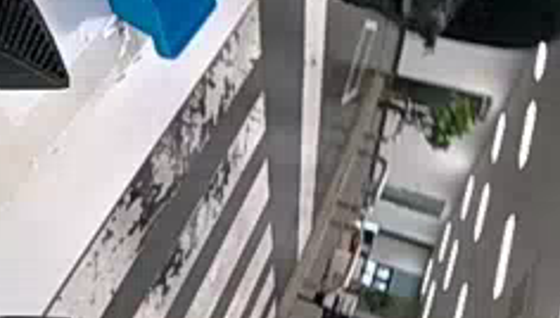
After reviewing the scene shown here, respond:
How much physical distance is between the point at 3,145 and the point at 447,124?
27.872 ft

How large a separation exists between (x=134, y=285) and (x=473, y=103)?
7.094 meters

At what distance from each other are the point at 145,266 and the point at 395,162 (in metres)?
6.671

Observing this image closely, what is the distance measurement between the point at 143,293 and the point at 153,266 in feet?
0.472

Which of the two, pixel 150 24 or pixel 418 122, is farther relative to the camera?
pixel 418 122

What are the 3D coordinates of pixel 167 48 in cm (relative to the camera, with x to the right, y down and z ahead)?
(-11.2, -10.8, 50.9)

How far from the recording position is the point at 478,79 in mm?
8274

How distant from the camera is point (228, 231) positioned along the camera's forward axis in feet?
12.151

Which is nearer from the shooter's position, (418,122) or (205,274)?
(205,274)

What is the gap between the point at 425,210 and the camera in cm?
869.1

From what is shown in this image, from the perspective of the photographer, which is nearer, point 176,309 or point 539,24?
point 539,24

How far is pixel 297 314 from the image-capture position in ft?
22.597

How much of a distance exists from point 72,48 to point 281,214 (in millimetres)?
4726

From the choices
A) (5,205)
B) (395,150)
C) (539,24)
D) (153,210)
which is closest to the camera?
(5,205)

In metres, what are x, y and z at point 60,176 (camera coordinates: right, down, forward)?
(-0.231, 0.019, 0.527)

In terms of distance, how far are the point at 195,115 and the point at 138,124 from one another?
199.8cm

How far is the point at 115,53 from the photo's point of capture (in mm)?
560

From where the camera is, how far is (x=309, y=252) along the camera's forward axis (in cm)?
703.9

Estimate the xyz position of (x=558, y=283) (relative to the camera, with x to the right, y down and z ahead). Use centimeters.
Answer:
(242.8, 109.7, 458.2)

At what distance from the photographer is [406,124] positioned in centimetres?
853.0

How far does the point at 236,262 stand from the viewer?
13.507 feet

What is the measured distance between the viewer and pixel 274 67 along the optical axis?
3.613 meters

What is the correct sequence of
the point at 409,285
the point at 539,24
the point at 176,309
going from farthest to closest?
the point at 409,285, the point at 176,309, the point at 539,24
